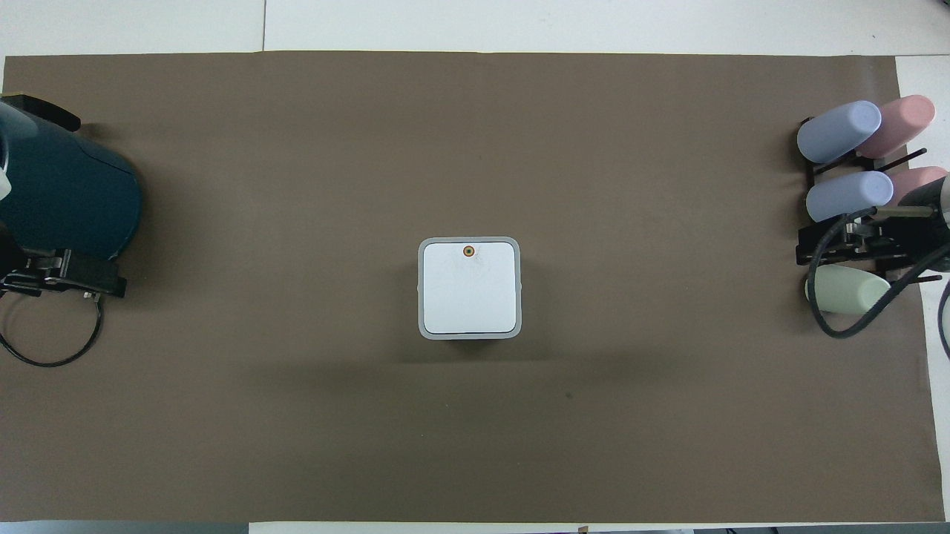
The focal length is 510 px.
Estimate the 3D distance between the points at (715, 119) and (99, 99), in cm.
108.1
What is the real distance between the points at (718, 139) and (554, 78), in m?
0.30
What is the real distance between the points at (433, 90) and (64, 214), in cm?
58.3
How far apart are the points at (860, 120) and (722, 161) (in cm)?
19.4
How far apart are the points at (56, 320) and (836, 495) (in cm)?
130.9
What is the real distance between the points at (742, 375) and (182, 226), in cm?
97.6
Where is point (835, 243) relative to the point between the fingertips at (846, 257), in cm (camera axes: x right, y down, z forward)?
-7.1, -1.1, -8.3
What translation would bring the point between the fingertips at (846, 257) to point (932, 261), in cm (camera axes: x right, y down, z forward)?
-13.5, 0.7, -24.9
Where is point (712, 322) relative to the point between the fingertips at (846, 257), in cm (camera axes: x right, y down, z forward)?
0.9, 10.3, 31.8
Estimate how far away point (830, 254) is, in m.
0.48
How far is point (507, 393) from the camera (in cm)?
83.7
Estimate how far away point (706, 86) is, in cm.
89.0
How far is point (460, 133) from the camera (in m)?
0.89
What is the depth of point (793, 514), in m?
0.81
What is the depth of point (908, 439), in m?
0.82
